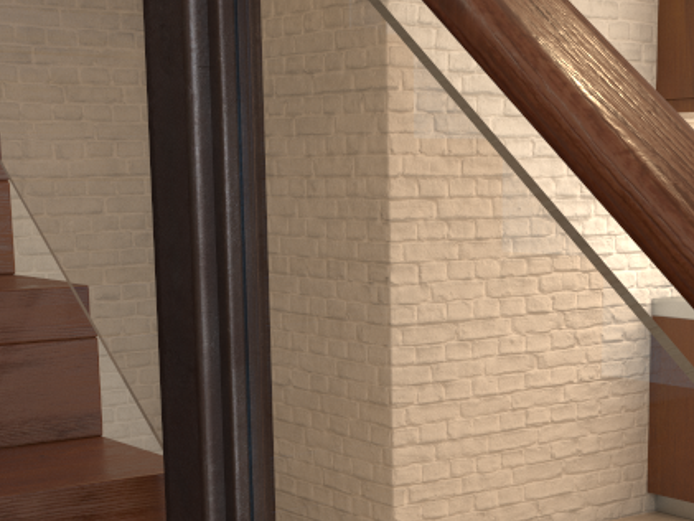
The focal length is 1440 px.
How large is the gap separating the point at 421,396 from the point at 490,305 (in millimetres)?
119

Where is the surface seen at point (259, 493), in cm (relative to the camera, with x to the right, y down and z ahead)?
(-9, 23, 140)

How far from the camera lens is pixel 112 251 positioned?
1634mm

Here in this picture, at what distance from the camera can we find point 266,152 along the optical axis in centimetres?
136

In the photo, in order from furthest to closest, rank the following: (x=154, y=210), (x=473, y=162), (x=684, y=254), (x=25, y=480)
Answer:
(x=25, y=480)
(x=154, y=210)
(x=473, y=162)
(x=684, y=254)

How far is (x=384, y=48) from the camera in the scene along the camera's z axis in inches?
47.2

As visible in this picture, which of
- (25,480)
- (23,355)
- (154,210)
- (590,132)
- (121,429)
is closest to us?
(590,132)

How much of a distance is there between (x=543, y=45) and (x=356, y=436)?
41 centimetres

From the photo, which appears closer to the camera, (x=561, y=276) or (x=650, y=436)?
(x=650, y=436)

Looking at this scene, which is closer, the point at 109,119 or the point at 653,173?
the point at 653,173

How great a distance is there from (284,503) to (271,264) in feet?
0.75

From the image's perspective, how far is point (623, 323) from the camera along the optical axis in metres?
0.99

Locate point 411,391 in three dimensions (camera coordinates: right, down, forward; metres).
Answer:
(0.05, 0.11, 1.19)

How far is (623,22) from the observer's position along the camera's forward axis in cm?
571

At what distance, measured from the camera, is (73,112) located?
1.69m

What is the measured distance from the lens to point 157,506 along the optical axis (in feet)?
5.21

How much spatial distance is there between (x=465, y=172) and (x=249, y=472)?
1.46ft

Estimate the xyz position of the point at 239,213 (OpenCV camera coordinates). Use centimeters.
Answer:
(-10, -4, 140)

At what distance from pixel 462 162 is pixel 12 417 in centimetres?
84

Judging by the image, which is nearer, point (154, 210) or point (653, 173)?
point (653, 173)

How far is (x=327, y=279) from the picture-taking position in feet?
4.22

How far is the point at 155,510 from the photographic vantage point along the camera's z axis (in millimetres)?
1588

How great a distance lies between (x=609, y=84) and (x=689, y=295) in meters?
0.19
